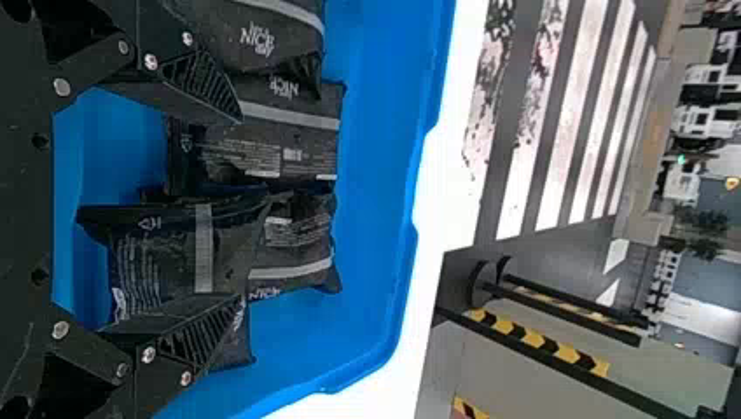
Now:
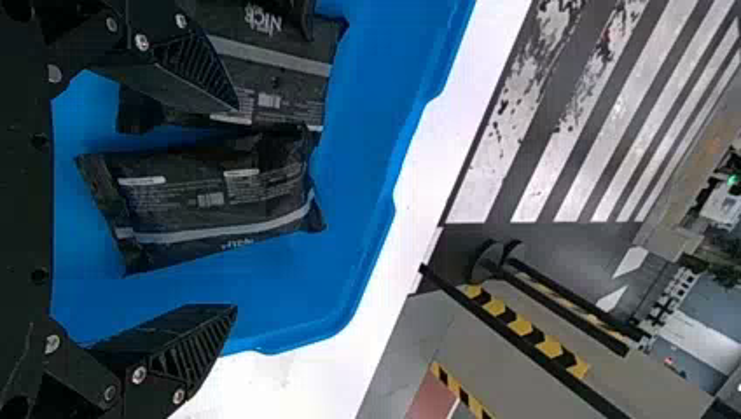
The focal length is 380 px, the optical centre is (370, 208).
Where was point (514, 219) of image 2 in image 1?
[499, 236]
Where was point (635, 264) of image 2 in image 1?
[620, 256]
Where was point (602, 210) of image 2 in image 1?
[576, 210]
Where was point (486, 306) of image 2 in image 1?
[495, 326]
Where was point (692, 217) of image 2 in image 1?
[658, 200]
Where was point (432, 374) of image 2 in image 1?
[457, 411]
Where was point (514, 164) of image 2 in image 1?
[487, 184]
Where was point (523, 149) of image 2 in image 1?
[491, 168]
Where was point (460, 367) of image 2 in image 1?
[483, 396]
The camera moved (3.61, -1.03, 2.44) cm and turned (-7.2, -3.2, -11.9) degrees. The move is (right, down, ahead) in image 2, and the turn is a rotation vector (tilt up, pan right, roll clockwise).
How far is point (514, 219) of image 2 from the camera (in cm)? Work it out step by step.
Match in image 1: (499, 236)
Lens distortion: small
Without the rotation = (499, 236) rotated by (7.2, 3.2, 11.9) degrees = (518, 217)
Disparity in x = 518 - 514 = 4 px, too small to triangulate
Depth by eye ≈ 248.9 cm
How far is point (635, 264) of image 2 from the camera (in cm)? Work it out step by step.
Match in image 1: (620, 256)
Lens distortion: small
Without the rotation = (620, 256) rotated by (7.2, 3.2, 11.9) degrees = (636, 263)
Disparity in x = 636 - 635 = 1 px, too small to triangulate
Depth by eye ≈ 661.6 cm
